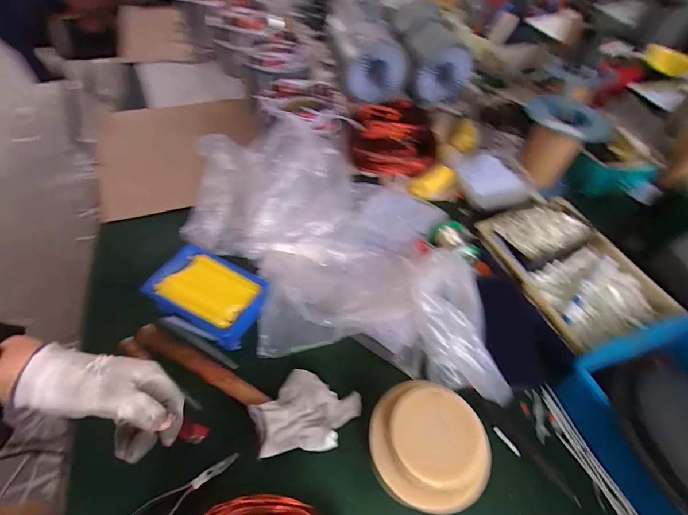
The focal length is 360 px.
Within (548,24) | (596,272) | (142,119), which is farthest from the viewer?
(548,24)

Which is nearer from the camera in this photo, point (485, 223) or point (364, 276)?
point (364, 276)

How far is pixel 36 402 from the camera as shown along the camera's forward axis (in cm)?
29.9

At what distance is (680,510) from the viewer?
0.39 metres

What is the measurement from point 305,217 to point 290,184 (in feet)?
0.17

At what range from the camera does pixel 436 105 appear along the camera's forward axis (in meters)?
0.95

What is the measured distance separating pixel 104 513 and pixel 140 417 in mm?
219

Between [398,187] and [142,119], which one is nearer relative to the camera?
[398,187]

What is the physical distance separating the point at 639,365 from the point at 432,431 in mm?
312

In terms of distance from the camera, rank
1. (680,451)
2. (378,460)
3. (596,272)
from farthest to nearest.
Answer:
(596,272) > (680,451) > (378,460)

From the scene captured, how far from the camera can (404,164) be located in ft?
2.55

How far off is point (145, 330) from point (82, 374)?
0.653 ft

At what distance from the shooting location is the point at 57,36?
1.76m

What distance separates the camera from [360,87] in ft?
3.31

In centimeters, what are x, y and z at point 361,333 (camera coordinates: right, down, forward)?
(2.5, 10.7, 51.2)

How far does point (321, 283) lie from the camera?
54.4 cm

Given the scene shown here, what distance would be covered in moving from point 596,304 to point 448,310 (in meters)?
0.28

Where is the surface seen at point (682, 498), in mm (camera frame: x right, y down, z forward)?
(362, 258, 390)

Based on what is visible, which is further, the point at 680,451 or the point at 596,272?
the point at 596,272

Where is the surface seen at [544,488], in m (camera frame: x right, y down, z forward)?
(0.235, 0.272, 0.428)

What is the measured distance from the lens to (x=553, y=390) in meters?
0.49

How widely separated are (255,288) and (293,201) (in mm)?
136

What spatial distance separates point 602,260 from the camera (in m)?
0.56
